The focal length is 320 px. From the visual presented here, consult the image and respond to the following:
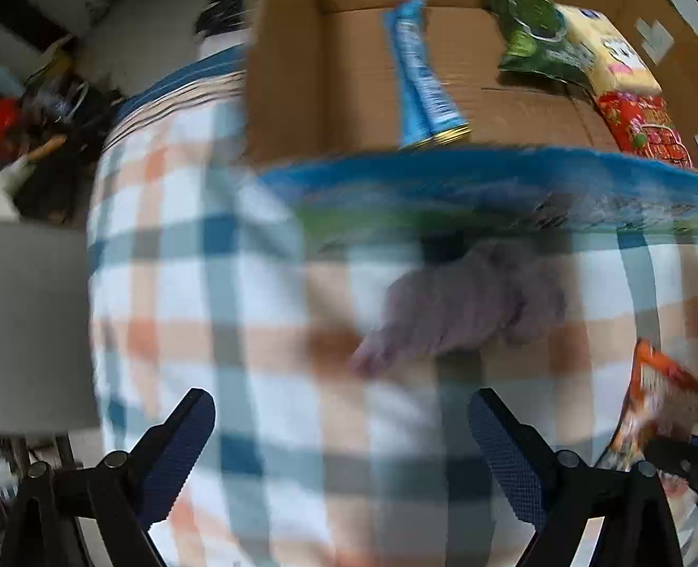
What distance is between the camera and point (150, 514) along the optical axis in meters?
0.051

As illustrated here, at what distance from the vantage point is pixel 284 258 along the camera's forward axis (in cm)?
18.3

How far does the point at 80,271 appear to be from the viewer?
1.565 feet

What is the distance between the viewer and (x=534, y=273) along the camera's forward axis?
0.155 m

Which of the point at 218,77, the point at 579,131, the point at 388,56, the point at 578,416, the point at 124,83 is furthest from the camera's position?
the point at 124,83

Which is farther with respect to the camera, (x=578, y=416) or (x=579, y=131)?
(x=579, y=131)

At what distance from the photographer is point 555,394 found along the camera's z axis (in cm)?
14.6

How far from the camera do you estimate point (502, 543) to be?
13.2 cm

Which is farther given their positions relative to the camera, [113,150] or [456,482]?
[113,150]

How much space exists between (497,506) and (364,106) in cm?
26.4

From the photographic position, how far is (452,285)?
0.151 m

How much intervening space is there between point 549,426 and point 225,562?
23.4 centimetres

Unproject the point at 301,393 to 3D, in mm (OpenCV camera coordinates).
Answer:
(-26, 60, 169)

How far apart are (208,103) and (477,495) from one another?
340 millimetres

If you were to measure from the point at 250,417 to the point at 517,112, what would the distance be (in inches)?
10.28

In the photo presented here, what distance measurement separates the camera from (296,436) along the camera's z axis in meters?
0.164

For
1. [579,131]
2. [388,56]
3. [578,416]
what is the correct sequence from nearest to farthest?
1. [578,416]
2. [579,131]
3. [388,56]

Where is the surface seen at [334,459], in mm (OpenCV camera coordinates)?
(-8, 97, 159)

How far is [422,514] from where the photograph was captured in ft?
0.476

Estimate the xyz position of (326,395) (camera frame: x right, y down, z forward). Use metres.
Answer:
(-0.012, 0.060, 0.167)

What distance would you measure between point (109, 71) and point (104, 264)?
2553 mm

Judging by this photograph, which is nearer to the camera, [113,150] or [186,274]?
[186,274]

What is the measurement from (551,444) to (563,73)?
23.5 centimetres
